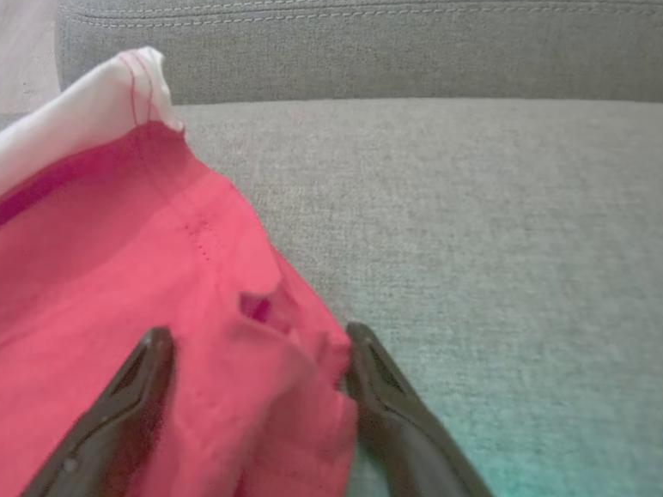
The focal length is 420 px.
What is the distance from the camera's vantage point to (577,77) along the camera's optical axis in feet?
1.00

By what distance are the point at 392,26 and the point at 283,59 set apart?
0.07 m

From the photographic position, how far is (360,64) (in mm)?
296

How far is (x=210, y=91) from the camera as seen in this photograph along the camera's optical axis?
30.2 centimetres

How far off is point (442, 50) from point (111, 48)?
218mm

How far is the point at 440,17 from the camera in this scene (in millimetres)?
284

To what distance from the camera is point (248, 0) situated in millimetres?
276

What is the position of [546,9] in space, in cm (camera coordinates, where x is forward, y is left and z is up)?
(28.5, -12.2, 13.7)

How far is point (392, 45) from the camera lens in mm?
290

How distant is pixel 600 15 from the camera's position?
288 mm

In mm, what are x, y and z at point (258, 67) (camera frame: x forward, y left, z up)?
(294, 50, 120)

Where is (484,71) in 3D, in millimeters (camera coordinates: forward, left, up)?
(301, -94, 109)

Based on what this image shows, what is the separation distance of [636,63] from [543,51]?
0.06 m

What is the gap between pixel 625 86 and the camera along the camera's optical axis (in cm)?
31.3

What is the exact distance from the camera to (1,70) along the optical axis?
31.44 inches

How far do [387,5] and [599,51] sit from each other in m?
0.13

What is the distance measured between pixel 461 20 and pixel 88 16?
0.795 feet
